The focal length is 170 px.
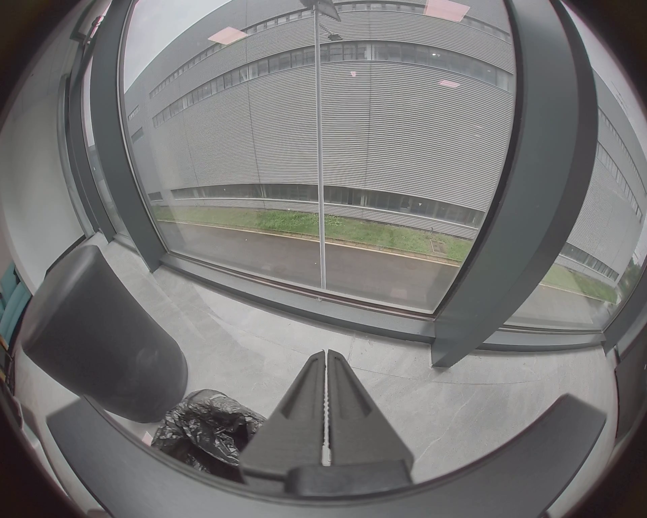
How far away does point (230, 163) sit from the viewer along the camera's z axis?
1.421ft

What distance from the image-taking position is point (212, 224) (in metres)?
0.607

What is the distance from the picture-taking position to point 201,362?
0.460m

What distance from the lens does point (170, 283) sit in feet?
2.426

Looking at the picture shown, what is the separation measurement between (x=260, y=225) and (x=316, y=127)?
1.096 feet

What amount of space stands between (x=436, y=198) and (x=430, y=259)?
0.553 ft

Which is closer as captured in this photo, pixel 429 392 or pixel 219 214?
pixel 429 392

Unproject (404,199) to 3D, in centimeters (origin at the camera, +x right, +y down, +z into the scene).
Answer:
(18.8, -13.9, 36.6)

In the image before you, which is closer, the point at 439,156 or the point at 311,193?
the point at 439,156

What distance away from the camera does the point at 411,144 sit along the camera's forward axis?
0.292 meters

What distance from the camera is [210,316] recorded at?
0.604 metres

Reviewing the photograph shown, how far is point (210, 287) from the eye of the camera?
0.718m

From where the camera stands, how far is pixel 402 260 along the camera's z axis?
462mm

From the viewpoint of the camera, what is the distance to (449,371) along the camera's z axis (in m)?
0.419

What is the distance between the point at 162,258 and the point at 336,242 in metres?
1.050

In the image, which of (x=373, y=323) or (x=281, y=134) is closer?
(x=281, y=134)

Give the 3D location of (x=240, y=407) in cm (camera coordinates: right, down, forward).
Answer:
(-12.5, 22.5, 20.6)

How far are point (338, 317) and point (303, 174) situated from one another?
433 mm

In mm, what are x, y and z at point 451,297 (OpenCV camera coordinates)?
(378, 107, 438)

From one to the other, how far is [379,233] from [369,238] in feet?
0.100

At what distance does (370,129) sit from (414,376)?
64.5 centimetres
